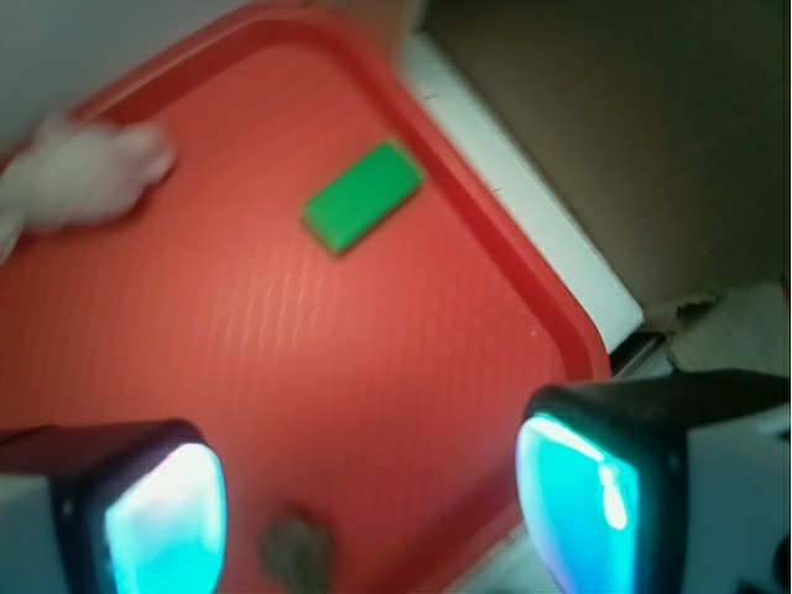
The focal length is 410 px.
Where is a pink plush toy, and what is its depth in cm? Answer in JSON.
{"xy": [81, 173], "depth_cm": 17.8}
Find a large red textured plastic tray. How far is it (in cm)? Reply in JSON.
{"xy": [359, 384], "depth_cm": 21.0}
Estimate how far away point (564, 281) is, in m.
0.23
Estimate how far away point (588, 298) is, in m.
0.23
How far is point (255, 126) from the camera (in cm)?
22.0
